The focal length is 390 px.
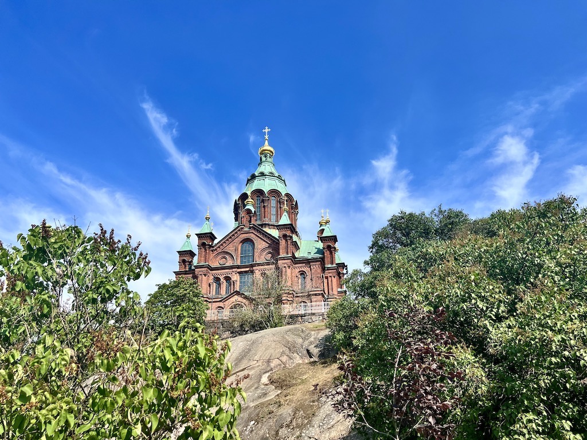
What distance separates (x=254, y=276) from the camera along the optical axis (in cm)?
4150

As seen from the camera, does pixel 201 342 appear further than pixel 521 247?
No

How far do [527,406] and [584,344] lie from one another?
1.66 meters

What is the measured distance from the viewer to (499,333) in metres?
8.84

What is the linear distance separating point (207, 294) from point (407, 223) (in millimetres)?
22727

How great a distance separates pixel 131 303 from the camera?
7844 millimetres

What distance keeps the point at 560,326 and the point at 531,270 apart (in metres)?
5.56

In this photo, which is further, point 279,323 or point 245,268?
point 245,268

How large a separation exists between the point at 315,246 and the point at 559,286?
35281mm

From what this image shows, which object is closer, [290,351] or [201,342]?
[201,342]

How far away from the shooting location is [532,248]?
42.6 feet

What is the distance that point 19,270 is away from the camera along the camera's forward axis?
674 centimetres

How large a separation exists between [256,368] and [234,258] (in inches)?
869

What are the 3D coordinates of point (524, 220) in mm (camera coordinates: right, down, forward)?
(11610, 14, 19438)

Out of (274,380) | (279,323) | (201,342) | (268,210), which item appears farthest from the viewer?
(268,210)

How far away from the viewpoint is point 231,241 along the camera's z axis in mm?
44438

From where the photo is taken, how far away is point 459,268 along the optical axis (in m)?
13.2

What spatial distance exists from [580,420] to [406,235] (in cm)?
3639

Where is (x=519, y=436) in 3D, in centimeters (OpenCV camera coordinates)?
(401, 385, 687)

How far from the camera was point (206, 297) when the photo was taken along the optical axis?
132 feet

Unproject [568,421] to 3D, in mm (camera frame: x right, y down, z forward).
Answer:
(4866, 3567, 6855)

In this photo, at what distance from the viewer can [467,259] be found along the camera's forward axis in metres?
15.5

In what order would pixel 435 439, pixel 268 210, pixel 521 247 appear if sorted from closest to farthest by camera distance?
pixel 435 439
pixel 521 247
pixel 268 210
